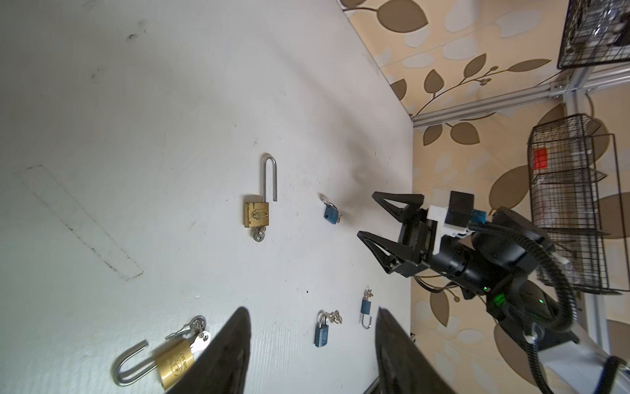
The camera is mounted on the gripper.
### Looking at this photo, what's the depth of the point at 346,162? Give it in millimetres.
about 426 millimetres

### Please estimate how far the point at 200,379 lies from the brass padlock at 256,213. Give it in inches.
about 7.5 inches

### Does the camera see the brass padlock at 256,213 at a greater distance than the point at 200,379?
yes

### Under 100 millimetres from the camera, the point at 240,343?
yes

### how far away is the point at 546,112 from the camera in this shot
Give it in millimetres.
about 644 millimetres

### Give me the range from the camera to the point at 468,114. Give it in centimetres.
about 75.4 centimetres

